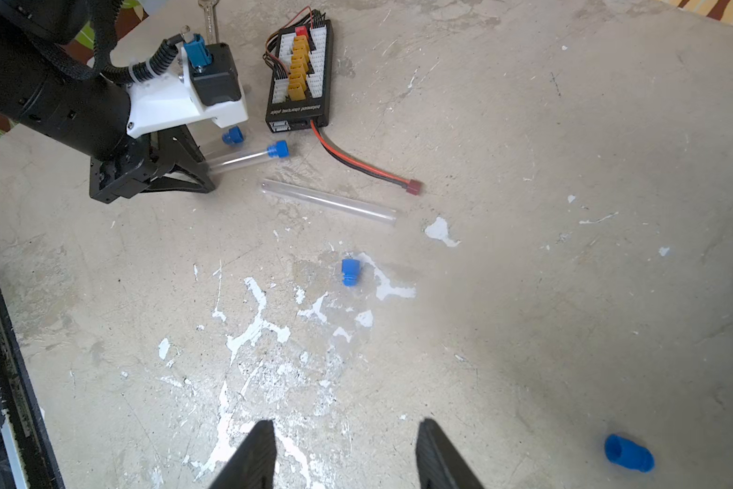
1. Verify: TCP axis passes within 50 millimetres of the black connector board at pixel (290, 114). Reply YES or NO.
NO.
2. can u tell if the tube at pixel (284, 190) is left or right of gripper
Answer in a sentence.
Relative to my fingers, the tube at pixel (284, 190) is on my left.
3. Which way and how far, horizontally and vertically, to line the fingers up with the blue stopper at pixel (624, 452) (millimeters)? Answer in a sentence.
The end effector points straight at the blue stopper at pixel (624, 452) after shifting 171 millimetres right and 97 millimetres down.
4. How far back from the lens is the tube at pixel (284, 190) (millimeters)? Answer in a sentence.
In camera coordinates, the tube at pixel (284, 190) has a depth of 321 millimetres.
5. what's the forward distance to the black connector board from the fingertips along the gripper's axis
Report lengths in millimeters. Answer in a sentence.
Ignoring sideways offset, the black connector board is ahead of the fingertips along the gripper's axis by 307 millimetres.
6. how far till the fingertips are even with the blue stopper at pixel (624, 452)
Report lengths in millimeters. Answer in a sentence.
For the fingertips to be even with the blue stopper at pixel (624, 452), the arm must advance 62 millimetres.
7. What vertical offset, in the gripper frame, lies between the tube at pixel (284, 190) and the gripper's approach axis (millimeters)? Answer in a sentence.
To bring the jaws onto the tube at pixel (284, 190) vertically in the wrist view, the gripper should travel 2 millimetres up.
